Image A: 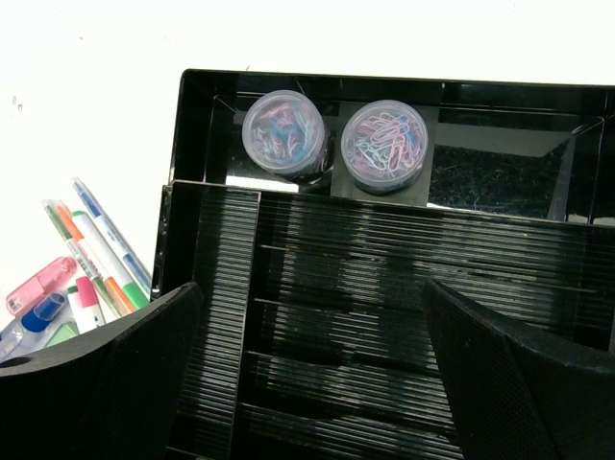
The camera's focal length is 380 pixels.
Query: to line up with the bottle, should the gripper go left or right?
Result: Left
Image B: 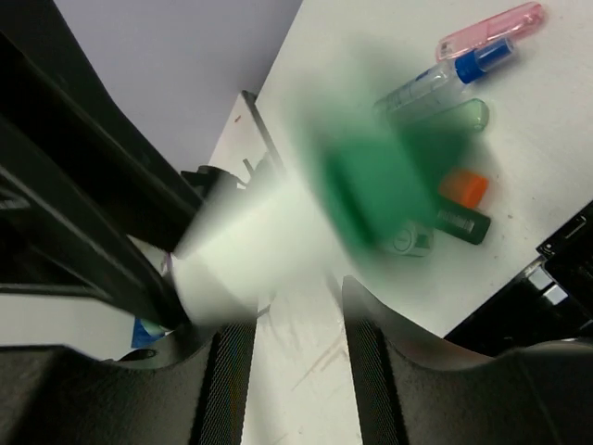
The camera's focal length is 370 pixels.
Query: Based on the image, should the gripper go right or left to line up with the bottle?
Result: Right
